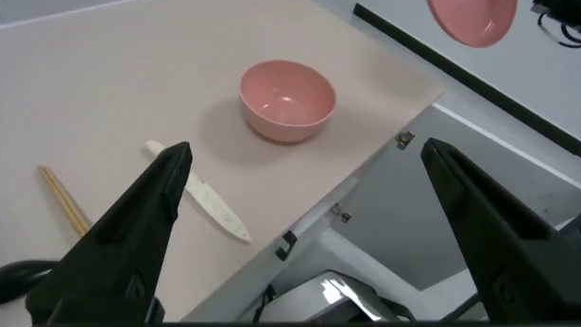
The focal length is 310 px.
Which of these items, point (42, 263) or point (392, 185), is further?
point (392, 185)

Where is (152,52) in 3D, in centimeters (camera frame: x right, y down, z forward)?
(-25.6, -20.5, 57.0)

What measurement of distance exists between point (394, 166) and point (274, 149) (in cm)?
46.6

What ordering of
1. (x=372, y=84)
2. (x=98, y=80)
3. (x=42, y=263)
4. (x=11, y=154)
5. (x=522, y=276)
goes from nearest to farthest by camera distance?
(x=522, y=276), (x=42, y=263), (x=11, y=154), (x=98, y=80), (x=372, y=84)

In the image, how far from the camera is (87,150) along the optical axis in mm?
419

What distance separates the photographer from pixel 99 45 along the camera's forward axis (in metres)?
0.553

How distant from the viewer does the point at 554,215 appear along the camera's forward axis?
0.678 meters

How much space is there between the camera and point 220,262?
1.191 feet

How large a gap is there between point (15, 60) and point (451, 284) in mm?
1525

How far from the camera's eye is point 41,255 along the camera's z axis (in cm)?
32.9

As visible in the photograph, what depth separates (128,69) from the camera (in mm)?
530

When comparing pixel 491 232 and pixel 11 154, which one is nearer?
pixel 491 232

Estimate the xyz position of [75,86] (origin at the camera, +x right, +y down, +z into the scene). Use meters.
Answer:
(-0.342, -0.122, 0.485)

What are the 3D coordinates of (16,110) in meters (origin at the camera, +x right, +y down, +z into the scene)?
(-0.393, -0.077, 0.437)

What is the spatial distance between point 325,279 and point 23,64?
876mm

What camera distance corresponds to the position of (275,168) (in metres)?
0.461

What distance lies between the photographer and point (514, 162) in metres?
0.654

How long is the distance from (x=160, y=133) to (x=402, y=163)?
60.3cm

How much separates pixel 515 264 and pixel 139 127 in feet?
1.578

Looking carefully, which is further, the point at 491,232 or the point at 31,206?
the point at 31,206

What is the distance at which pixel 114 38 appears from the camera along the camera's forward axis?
0.574 meters

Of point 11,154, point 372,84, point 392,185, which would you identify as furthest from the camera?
point 392,185

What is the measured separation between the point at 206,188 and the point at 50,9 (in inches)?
19.49
